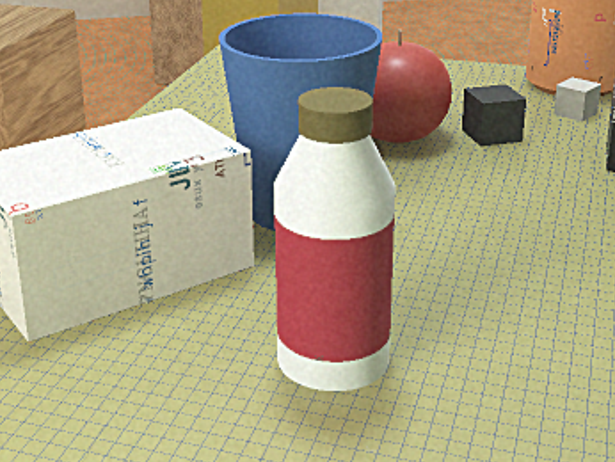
Query: what depth is the surface at (x=567, y=80) at
1: 17.3 in
2: 29.0 in
3: 10.3 in
Result: 2
Query: Kindly provide the distance between the block seen at (x=576, y=98) and the bottle seen at (x=335, y=246).
1: 14.4 in
2: 3.3 in
3: 30.0 in
4: 6.9 in
Result: 1
Query: Let me know the depth of the block seen at (x=576, y=98).
1: 28.4 in
2: 56.5 in
Result: 1
Query: Has the bottle seen at (x=335, y=246) got more than 8 in of space between it and the camera?
1: No
2: Yes
Result: 2
Query: For this photo, is the surface at (x=367, y=434) or the surface at (x=237, y=57) closer to the camera?
1: the surface at (x=237, y=57)
2: the surface at (x=367, y=434)
Result: 2
Query: Estimate how far from the lens the surface at (x=303, y=132) is.
1: 29.9 in
2: 8.9 in
3: 4.8 in
4: 16.3 in
Result: 4
Query: So how far away from us is the surface at (x=135, y=185) in this picture?
1: 13.1 in
2: 19.0 in
Result: 2
